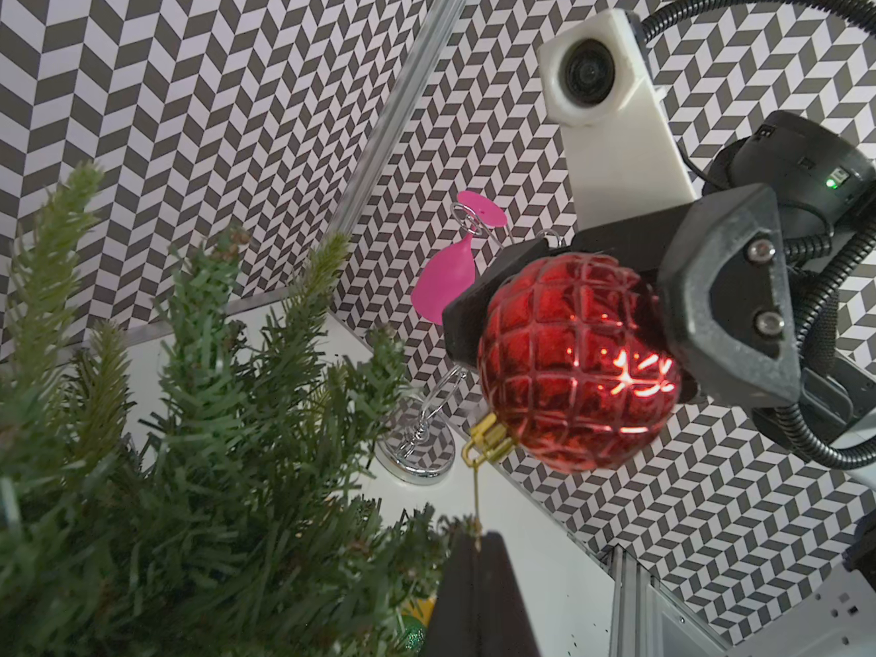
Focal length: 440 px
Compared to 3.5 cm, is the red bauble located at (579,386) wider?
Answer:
Yes
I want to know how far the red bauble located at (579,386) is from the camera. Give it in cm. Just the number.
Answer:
11
